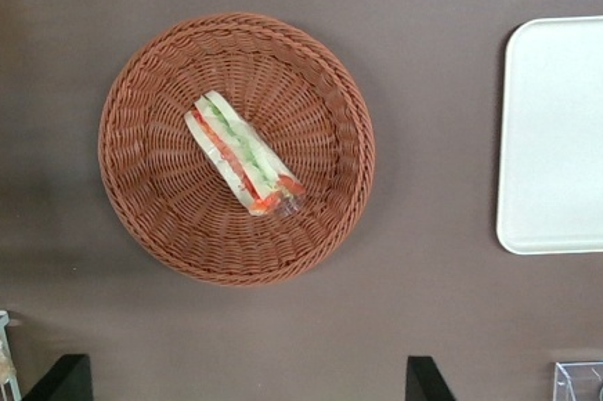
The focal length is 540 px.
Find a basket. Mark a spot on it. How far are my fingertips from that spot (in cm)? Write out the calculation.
Where the fingertips would meet: pixel (253, 364), depth ≈ 16.3 cm
Basket: pixel (284, 82), depth ≈ 58.2 cm
Ahead = object depth − fingertip depth = 58.2 − 16.3 = 41.9 cm
Right of the fingertips ≈ 0.3 cm
Down from the fingertips ≈ -17.2 cm
Straight-line distance = √(ahead² + right² + down²) = √(41.9² + 0.3² + (-17.2)²) = 45.3 cm
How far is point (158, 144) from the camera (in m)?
0.61
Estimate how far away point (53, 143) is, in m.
0.63
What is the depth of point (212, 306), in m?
0.68
